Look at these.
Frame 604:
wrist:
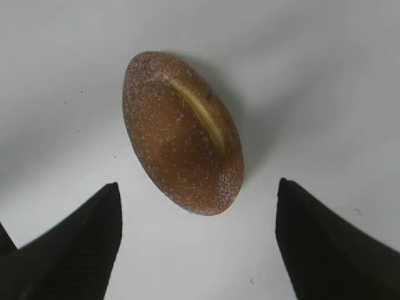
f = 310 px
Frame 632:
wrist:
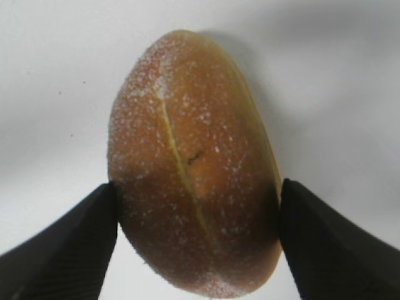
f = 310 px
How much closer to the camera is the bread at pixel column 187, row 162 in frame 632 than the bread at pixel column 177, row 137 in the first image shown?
6.7 cm

